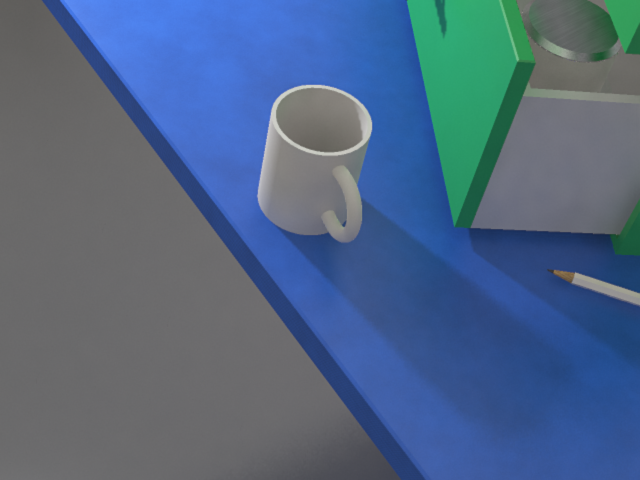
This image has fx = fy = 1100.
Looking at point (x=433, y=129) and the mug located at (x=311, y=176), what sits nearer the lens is the mug located at (x=311, y=176).
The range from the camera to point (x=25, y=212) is 65 in.
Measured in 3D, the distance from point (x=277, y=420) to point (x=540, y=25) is 33 in.
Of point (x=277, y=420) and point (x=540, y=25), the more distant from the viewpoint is point (x=277, y=420).
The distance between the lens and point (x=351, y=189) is 28 in.
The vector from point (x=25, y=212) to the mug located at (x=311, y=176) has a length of 40 in.
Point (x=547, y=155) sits 29 in from the camera.
